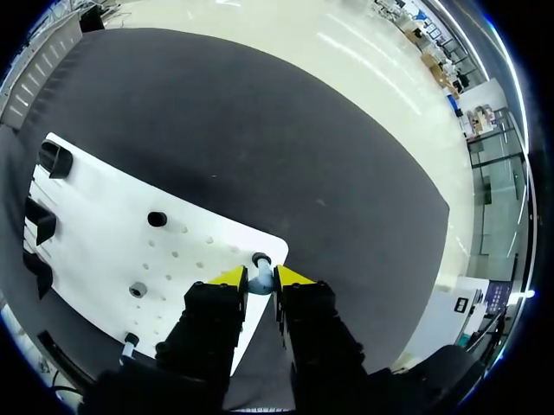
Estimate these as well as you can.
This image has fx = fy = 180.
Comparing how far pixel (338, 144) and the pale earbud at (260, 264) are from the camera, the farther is pixel (338, 144).
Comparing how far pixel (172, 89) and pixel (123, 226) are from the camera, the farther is pixel (172, 89).
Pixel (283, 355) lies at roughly 5 in from the camera.
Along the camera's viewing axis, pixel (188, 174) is 5 in out.
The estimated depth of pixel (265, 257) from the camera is 5 in.
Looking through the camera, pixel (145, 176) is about 5 in away.
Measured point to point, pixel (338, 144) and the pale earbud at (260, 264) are 5 in apart.
